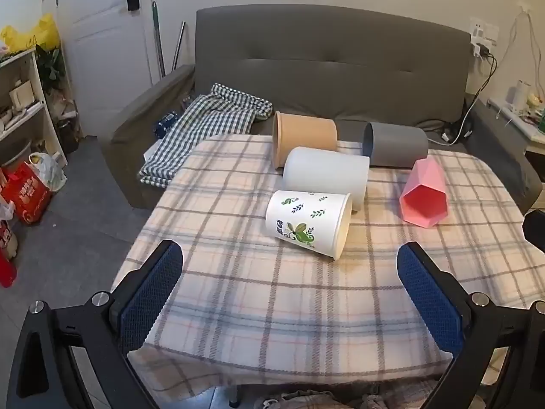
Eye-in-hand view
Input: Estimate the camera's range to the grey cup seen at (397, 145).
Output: It's roughly 383 millimetres from the lens.
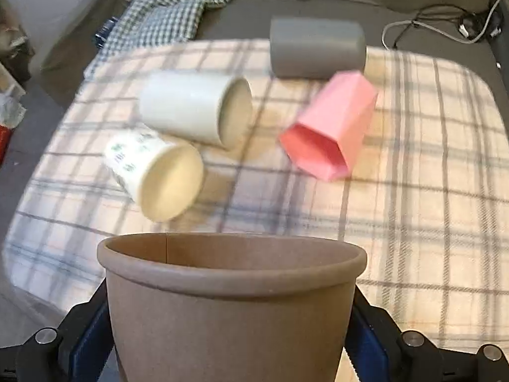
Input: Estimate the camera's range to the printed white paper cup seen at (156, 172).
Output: It's roughly 242 millimetres from the lens.
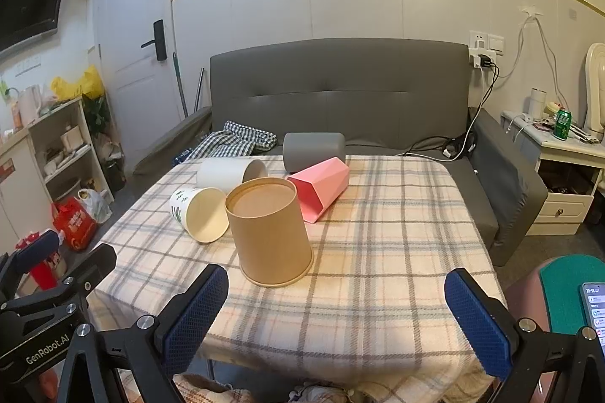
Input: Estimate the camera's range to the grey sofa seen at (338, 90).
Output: It's roughly 985 millimetres from the lens.
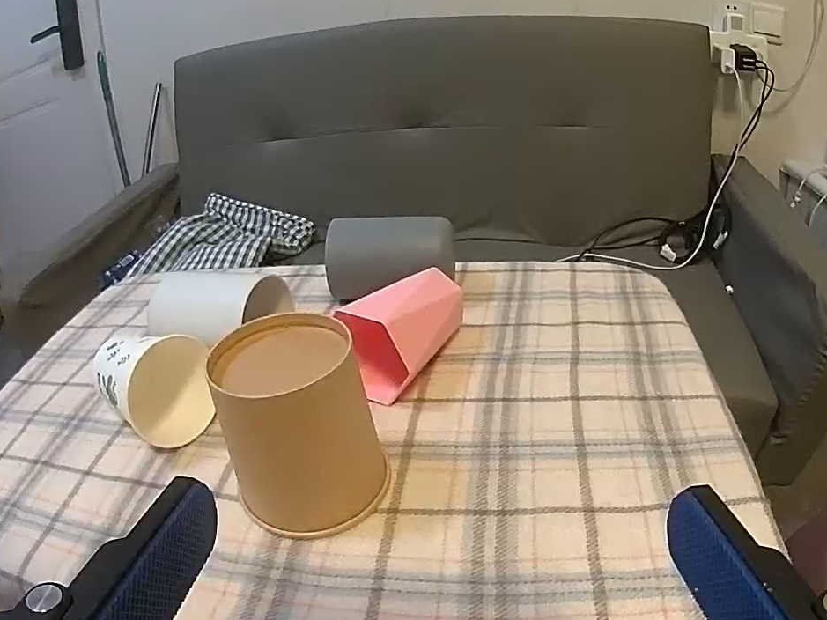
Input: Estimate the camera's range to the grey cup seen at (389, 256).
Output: It's roughly 427 millimetres from the lens.
